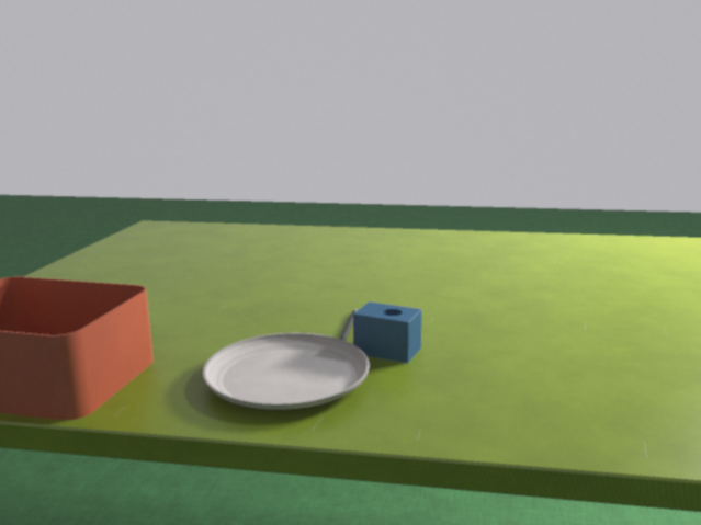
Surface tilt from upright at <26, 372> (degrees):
0 deg
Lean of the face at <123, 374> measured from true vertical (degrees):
0 deg
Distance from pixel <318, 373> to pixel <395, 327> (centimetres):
10.2 centimetres
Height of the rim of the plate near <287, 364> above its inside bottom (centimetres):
1.3 centimetres
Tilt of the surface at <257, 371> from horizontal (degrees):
0 deg
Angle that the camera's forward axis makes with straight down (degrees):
74 deg
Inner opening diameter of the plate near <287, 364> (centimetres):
17.3 centimetres
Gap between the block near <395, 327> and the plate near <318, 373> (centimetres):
0.9 centimetres
